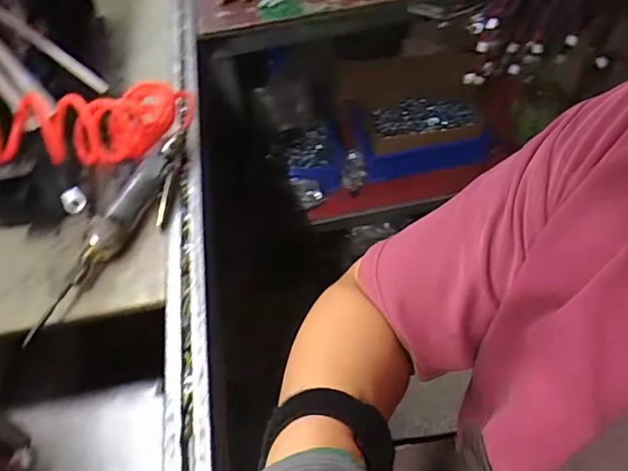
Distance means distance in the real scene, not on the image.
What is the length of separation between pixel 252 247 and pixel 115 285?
2.658 feet

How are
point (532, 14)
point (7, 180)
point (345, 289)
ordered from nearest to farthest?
point (345, 289) < point (7, 180) < point (532, 14)

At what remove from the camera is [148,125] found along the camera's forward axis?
65.1 centimetres

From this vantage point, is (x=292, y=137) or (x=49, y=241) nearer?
(x=49, y=241)

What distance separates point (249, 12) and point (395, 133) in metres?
0.471

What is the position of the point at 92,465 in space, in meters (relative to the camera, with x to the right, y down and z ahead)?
(-0.186, 0.194, 0.450)

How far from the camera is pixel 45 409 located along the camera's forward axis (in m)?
0.486

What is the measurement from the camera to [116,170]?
2.179 feet

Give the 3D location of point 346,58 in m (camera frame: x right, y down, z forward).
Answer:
(0.075, -0.411, 1.237)

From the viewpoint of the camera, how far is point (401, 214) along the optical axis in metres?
1.222

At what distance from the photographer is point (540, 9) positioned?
0.821 meters

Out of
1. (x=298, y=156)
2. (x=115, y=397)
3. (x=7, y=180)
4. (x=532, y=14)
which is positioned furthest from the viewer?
(x=298, y=156)

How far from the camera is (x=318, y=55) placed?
3.802 feet

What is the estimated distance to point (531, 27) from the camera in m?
0.842

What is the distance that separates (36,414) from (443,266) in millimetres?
401

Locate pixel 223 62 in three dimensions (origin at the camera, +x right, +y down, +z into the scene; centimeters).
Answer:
(-14.9, -28.3, 87.3)

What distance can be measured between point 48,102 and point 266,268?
0.880 m

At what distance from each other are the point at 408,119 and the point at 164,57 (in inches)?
23.21

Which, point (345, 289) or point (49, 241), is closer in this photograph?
point (345, 289)

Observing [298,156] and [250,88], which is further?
[298,156]

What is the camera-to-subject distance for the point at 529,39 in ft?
2.824

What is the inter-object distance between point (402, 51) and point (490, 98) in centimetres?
23.0

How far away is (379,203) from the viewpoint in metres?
1.218
